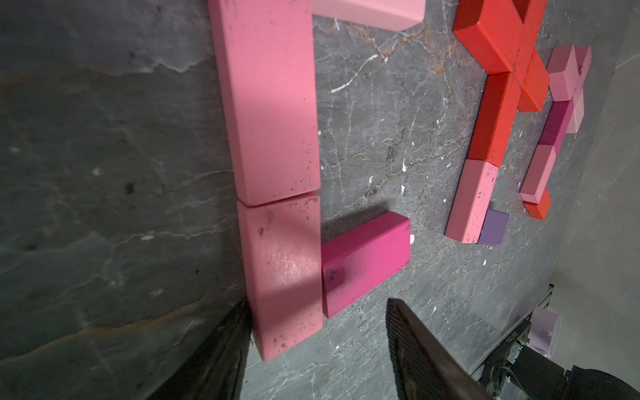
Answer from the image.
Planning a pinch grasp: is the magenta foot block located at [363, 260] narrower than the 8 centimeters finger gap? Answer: yes
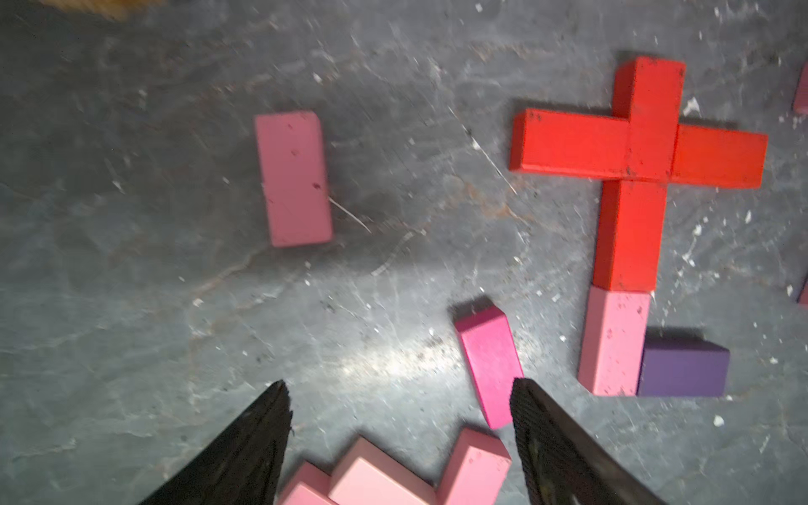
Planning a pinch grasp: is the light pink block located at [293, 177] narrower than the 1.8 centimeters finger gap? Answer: no
